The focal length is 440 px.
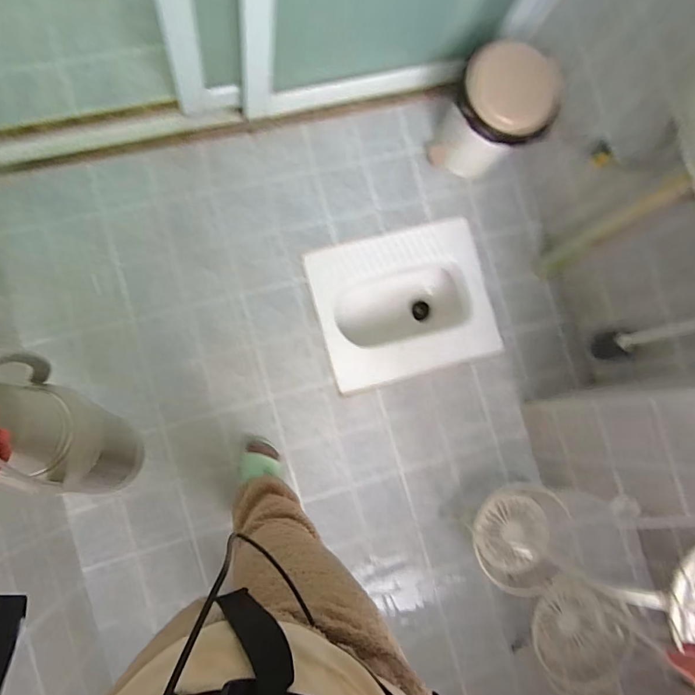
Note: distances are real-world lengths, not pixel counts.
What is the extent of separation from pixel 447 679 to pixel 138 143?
172.9cm

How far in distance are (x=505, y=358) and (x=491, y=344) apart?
6.0 centimetres

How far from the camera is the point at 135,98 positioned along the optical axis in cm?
127.4

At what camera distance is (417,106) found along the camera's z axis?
1408 mm

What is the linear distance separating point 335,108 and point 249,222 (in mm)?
433

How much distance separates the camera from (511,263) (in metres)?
1.471

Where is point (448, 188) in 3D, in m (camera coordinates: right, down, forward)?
(0.290, -0.457, 1.400)

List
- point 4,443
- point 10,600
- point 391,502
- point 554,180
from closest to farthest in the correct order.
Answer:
point 10,600, point 4,443, point 391,502, point 554,180

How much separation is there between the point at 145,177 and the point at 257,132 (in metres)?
0.346

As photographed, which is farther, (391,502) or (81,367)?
(391,502)

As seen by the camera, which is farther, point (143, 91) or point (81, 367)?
point (143, 91)

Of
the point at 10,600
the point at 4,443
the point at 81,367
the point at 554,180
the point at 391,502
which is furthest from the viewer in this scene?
the point at 554,180

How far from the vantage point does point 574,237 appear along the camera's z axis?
1.320 m

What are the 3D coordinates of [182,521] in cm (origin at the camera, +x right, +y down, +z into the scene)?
(-44.2, 46.7, 107.9)

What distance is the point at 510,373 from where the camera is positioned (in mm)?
1351

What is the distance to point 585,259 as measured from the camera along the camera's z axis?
4.272ft

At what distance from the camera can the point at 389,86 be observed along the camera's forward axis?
1403 millimetres

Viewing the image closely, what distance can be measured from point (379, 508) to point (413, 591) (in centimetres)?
25.8

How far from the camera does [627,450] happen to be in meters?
1.035

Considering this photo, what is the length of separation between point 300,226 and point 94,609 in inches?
46.45

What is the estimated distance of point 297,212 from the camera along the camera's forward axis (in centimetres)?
132.9

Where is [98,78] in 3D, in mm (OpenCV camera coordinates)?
(-690, -724, 1250)
